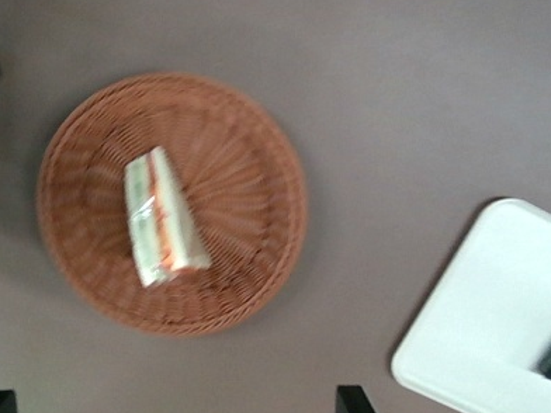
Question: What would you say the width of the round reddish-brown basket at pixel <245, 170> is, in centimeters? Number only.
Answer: 30

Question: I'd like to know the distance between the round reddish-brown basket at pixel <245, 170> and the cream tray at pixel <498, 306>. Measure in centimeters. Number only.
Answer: 35

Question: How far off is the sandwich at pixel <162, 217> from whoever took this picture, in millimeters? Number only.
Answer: 557

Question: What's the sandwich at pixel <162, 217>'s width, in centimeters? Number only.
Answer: 7

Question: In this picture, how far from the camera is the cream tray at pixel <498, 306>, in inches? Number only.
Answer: 26

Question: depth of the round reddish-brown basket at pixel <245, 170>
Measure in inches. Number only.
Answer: 24

